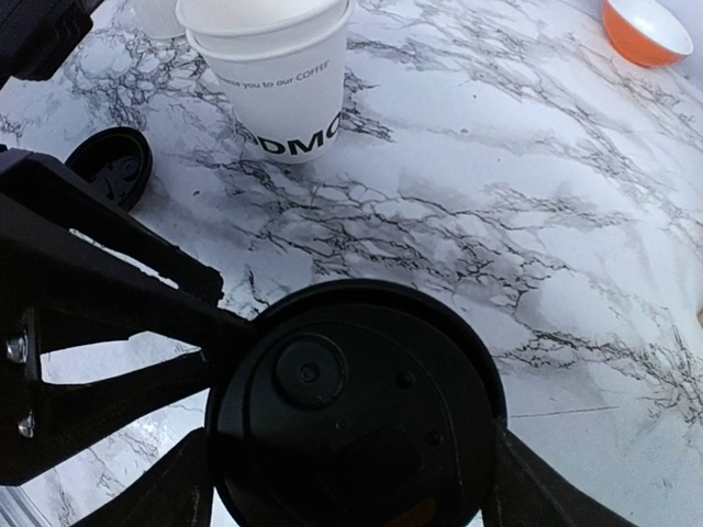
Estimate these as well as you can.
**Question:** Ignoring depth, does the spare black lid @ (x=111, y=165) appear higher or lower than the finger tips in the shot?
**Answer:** Higher.

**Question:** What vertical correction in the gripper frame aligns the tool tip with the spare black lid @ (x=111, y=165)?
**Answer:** Up 1.7 inches.

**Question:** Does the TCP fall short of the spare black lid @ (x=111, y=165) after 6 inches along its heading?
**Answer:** Yes.

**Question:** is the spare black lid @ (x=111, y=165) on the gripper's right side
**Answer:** No.

